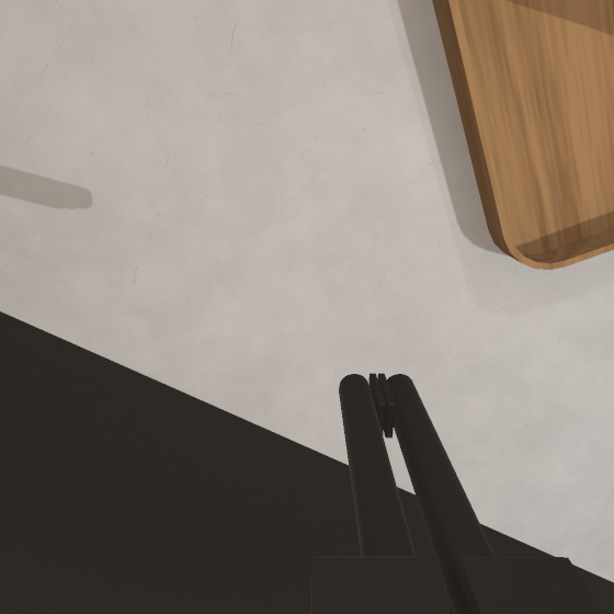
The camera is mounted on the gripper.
Operator: Using the camera on my hand, how far up or down is the tray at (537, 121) from where I point (centimetres)? No need to be exact.
Robot: Up by 10 centimetres
Operator: From the fingertips, how would one move along the gripper's axes to arrive at the surface at (457, 10) (centimetres)? No need to be exact.
Robot: Right by 6 centimetres, then up by 16 centimetres, then forward by 14 centimetres
Operator: how far forward along the approach axis is the tray relative to the finger tips
[centimetres] No need to be exact.
Robot: 17 centimetres
Operator: Sideways move to line up with the tray, please. [centimetres] No need to be exact.
Robot: Right by 13 centimetres
Operator: Whether the surface at (480, 514) is to the gripper's right. (yes/no)
Robot: Yes
Operator: sideways offset the surface at (518, 104) vs gripper
[centimetres] No need to be exact.
Robot: Right by 11 centimetres
